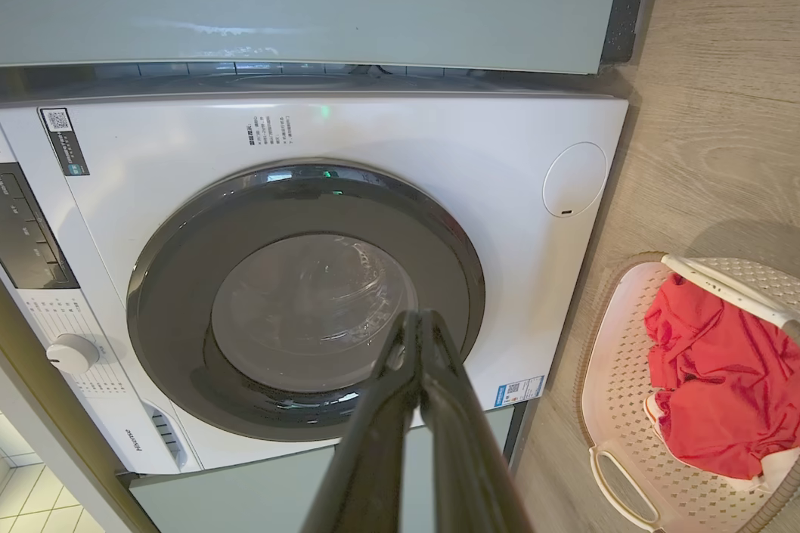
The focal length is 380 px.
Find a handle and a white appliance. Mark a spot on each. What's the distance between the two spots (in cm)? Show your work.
Handle: at (717, 282), depth: about 32.0 cm
White appliance: at (217, 218), depth: about 41.7 cm
Difference across the image: about 49.0 cm
Depth difference = 41.7 - 32.0 = 9.7 cm
Total distance = sqrt(difference across the image^2 + depth difference^2) = sqrt(49.0^2 + 9.7^2) = 50.0 cm
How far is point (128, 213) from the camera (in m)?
0.425
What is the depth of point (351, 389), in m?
0.652
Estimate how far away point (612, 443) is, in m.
0.485
